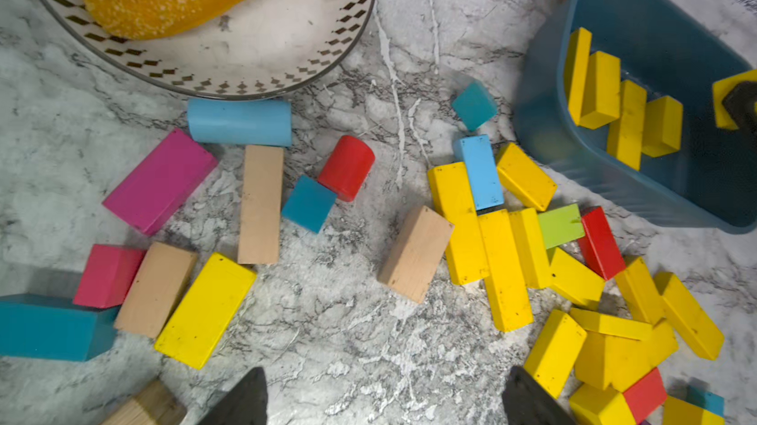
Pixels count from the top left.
How should the jaws travel relative to themselves to get to the patterned plate at (295,31)?
(A) left 6.3 centimetres, then down 9.6 centimetres, then forward 19.4 centimetres (B) right 6.3 centimetres, then up 9.6 centimetres, then forward 19.4 centimetres (C) left 6.3 centimetres, then up 9.6 centimetres, then forward 19.4 centimetres (D) right 6.3 centimetres, then down 9.6 centimetres, then forward 19.4 centimetres
C
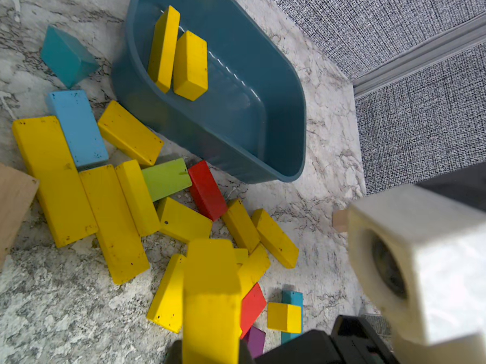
How should the jaws travel relative to themselves to get to the yellow building blocks at (57,178)?
(A) left 10.5 centimetres, then up 1.1 centimetres, then forward 12.0 centimetres (B) right 10.5 centimetres, then up 1.1 centimetres, then forward 12.0 centimetres
A
